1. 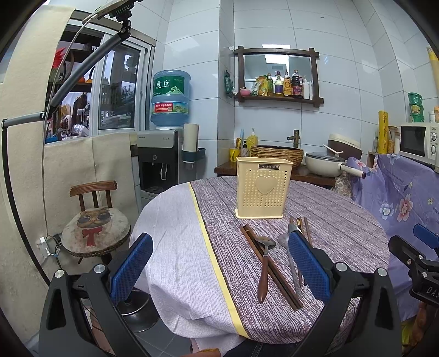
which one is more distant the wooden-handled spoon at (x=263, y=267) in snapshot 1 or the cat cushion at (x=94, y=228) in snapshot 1 cat cushion
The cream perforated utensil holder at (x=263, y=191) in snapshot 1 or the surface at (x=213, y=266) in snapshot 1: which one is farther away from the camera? cream perforated utensil holder at (x=263, y=191) in snapshot 1
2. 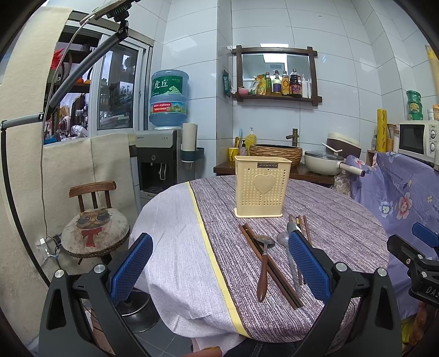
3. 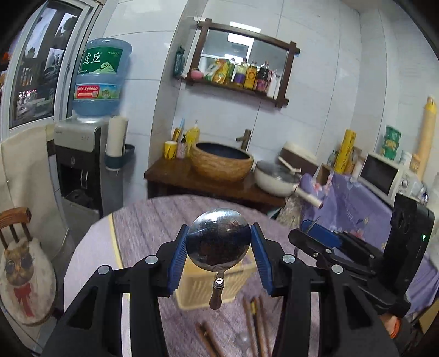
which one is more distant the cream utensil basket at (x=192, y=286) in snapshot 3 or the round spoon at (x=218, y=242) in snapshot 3 cream utensil basket
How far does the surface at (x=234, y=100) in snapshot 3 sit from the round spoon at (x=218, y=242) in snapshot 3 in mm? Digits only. 1181
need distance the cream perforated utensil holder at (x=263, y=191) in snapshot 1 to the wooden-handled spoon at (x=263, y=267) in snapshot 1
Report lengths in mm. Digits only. 204
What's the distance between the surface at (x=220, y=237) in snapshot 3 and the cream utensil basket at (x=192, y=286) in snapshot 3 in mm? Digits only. 183
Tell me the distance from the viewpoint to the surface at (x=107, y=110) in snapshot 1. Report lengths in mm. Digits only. 823
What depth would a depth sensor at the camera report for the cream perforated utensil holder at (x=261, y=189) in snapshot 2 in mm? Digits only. 415
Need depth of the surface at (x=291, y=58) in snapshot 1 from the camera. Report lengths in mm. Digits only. 1081
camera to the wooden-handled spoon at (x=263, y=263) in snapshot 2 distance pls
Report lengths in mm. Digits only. 260
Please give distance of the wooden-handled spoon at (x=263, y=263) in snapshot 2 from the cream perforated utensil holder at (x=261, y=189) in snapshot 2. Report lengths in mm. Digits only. 200
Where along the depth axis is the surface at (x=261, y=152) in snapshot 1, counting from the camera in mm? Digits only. 1036
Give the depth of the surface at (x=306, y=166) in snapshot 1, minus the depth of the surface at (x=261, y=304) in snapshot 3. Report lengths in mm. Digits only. 677
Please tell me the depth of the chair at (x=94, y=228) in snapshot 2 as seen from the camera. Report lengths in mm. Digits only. 504
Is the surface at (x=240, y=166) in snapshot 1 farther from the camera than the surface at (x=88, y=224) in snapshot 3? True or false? False
